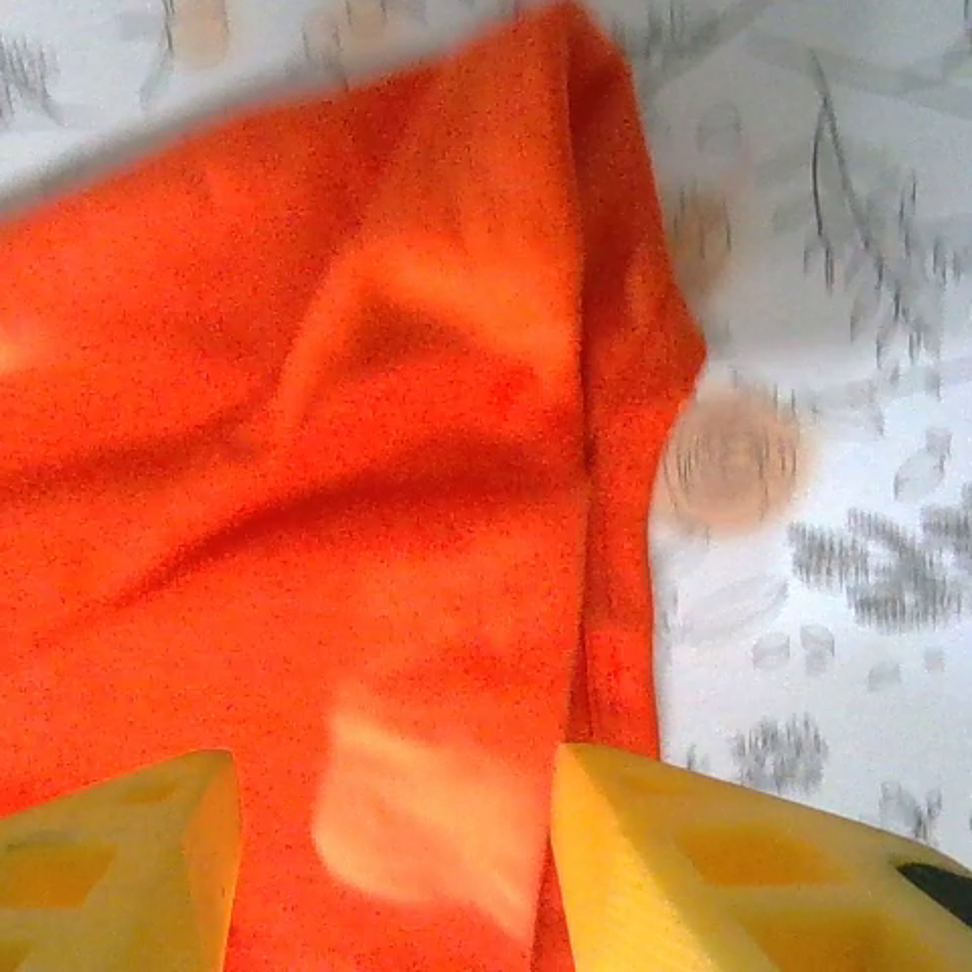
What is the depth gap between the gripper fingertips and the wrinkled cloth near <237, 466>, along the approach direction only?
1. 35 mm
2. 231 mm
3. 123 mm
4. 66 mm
4
